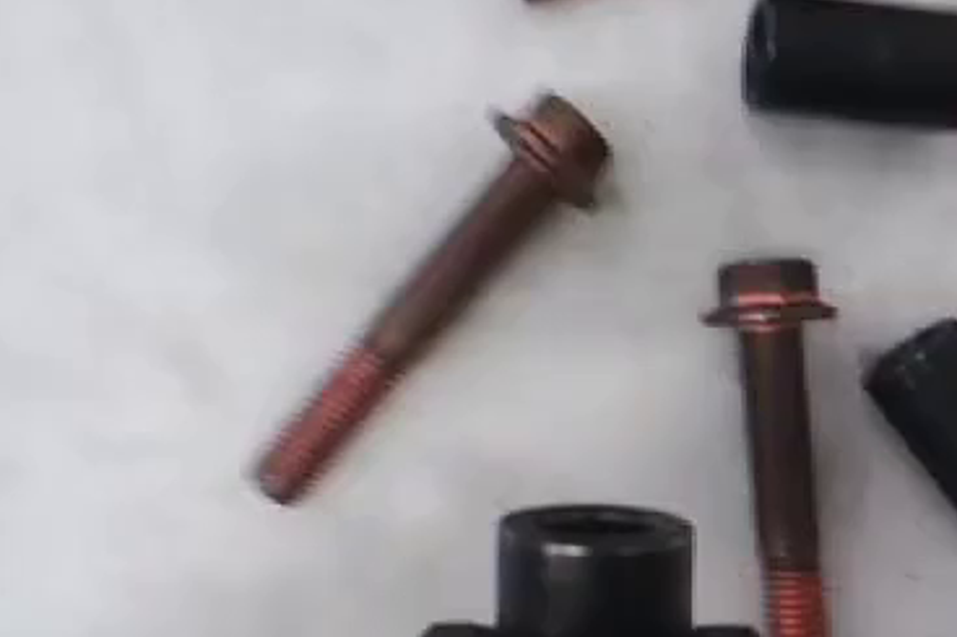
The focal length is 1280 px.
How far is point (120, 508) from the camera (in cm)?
19.4
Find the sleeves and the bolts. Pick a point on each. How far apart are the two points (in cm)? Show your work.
Sleeves: pixel (867, 58), depth ≈ 18.8 cm
Bolts: pixel (776, 445), depth ≈ 19.4 cm
Difference in the image plane ≈ 5.8 cm
Depth difference = 19.4 - 18.8 = 0.6 cm
Straight-line distance = √(difference in the image plane² + depth difference²) = √(5.8² + 0.6²) = 5.8 cm
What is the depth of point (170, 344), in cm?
19.4
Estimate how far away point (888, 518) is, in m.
0.205
